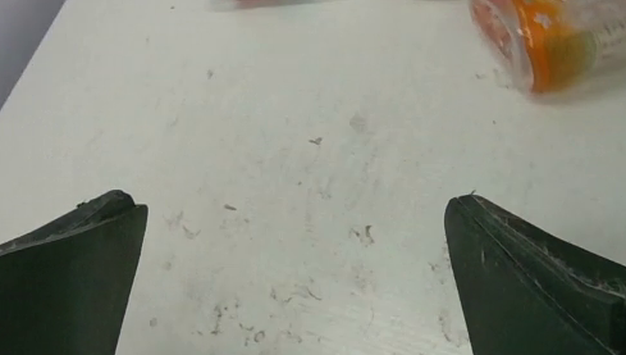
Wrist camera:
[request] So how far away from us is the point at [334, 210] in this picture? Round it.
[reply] Depth: 43cm.
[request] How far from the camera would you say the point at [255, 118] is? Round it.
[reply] It's roughly 50cm from the lens.
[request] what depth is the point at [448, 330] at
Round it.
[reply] Roughly 36cm.
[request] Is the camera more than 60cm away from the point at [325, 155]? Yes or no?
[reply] No.
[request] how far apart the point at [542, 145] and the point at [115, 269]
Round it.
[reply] It comes to 33cm.
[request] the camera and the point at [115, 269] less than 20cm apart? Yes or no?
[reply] Yes.
